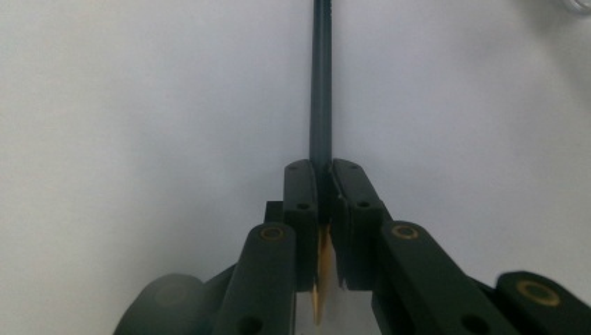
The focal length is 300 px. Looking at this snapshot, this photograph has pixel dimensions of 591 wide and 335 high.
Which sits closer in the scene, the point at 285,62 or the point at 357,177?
the point at 357,177

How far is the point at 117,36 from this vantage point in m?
0.120

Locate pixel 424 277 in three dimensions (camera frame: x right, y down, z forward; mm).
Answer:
(24, 20, 56)

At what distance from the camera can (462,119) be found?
110mm

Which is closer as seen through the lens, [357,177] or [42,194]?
[357,177]

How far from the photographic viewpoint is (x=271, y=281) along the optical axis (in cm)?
5.6

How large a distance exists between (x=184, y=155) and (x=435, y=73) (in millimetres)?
100

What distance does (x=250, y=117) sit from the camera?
11.7 centimetres

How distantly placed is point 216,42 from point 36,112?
80 millimetres

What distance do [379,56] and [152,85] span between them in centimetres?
8.9

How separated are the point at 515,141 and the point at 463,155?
0.019m

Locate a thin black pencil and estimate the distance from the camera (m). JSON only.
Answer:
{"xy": [321, 83], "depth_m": 0.104}

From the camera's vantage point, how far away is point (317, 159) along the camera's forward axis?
0.325 feet

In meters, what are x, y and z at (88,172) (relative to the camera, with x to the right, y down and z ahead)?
(-0.084, 0.002, 0.123)

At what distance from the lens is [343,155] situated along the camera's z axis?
0.108 meters

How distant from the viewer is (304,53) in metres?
0.114

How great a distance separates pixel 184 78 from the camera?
0.388ft
